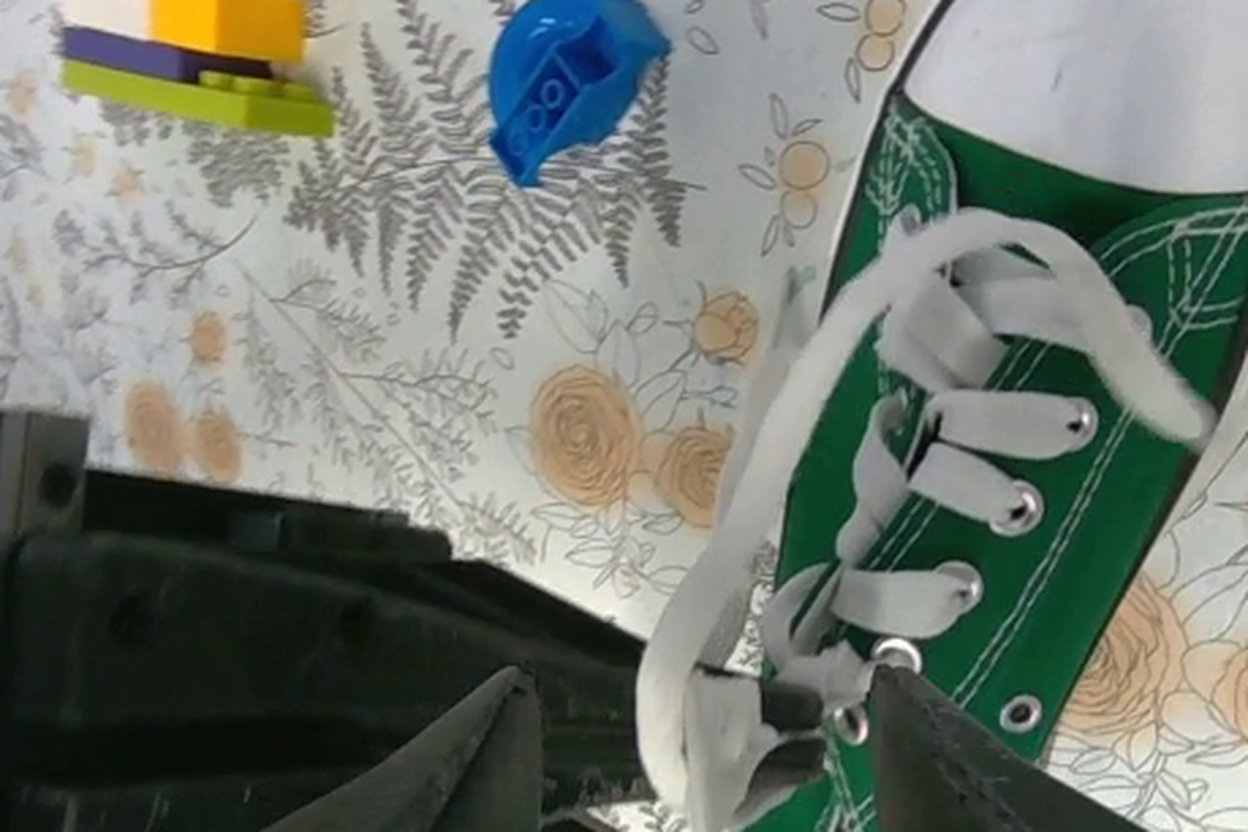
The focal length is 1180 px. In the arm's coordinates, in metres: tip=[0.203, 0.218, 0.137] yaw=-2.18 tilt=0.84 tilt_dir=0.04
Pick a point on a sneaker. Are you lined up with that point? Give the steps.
Sneaker: at (1102, 191)
Where the gripper would land, going straight down: (942, 562)
Gap right in the image: about 0.019 m
Gap up in the image: about 0.063 m
Image right, in the arm's axes = (cos(yaw), sin(yaw)) = (cos(-2.18), sin(-2.18)) = (-0.572, -0.820)
Image up, in the arm's axes = (-sin(yaw), cos(yaw)) = (0.820, -0.572)
Move = gap right * image right + gap up * image up = 0.019 * (-0.572, -0.820) + 0.063 * (0.820, -0.572) = (0.041, -0.052) m
Target = tip + move = (0.203, 0.218) + (0.041, -0.052) = (0.244, 0.166) m
Length of the move = sqrt(0.041^2 + (-0.052)^2) = 0.066 m
Lined up (within 0.02 m)? 0.066 >= 0.02, so no
